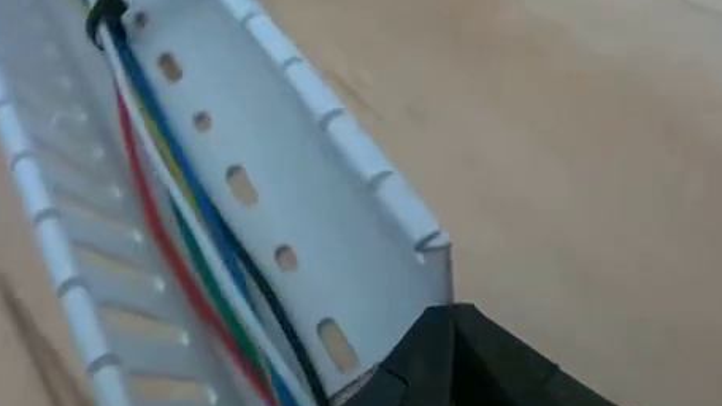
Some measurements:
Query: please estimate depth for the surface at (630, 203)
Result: 10.8 centimeters
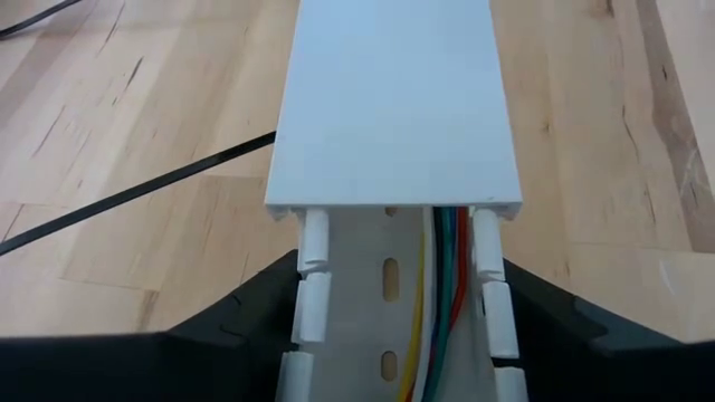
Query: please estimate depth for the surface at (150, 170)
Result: 15.0 centimeters
